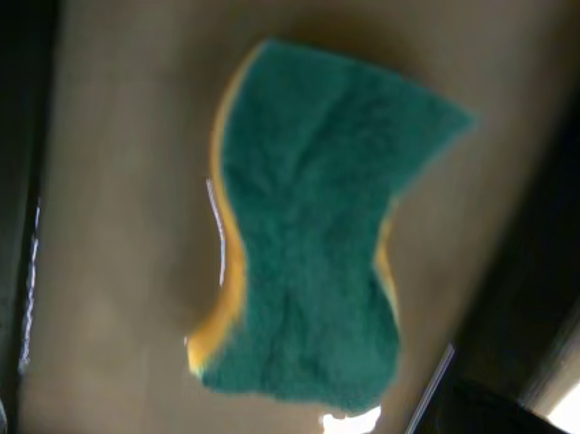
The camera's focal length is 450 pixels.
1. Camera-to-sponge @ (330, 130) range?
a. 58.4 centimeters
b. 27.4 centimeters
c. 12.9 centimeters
c. 12.9 centimeters
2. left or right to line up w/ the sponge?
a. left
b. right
b. right
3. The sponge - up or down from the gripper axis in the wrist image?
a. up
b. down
a. up
